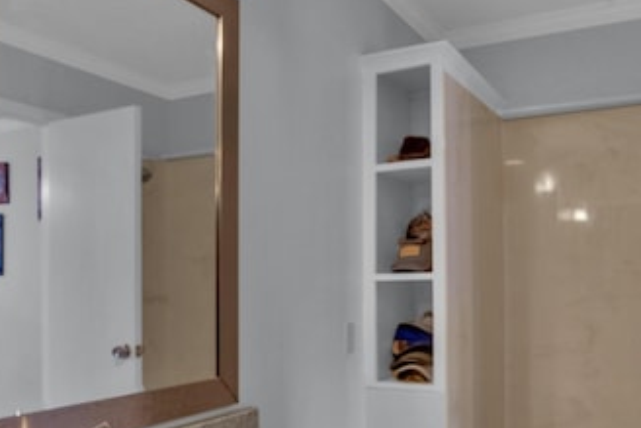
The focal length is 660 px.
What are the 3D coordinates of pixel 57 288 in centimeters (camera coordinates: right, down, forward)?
(-52, 15, 132)

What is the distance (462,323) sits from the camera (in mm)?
2454

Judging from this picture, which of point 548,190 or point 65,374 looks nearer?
point 65,374

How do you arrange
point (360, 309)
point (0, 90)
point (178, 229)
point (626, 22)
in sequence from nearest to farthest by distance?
point (0, 90), point (178, 229), point (360, 309), point (626, 22)

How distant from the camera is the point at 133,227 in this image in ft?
4.91

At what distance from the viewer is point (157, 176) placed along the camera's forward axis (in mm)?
1572

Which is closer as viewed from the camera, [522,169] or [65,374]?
[65,374]

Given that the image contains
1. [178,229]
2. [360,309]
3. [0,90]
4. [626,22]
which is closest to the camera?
[0,90]

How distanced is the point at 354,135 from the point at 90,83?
117cm

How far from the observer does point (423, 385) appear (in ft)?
7.58

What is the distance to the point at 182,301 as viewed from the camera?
1594mm

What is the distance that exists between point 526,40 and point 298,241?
168cm

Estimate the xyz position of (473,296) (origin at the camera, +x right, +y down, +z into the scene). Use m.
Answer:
(0.62, 0.33, 2.60)

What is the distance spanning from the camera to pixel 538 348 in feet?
9.59

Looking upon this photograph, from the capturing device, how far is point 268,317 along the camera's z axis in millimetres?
1879

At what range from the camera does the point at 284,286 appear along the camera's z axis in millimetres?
1959

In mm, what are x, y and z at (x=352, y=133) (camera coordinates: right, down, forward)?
(122, -286, 2412)

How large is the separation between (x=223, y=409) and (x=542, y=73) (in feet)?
7.07

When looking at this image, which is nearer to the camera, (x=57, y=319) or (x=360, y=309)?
(x=57, y=319)

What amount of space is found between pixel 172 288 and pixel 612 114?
7.16 ft

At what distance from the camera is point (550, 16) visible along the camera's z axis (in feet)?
9.61

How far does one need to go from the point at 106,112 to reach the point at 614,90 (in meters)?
2.24

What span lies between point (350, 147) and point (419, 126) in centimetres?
74
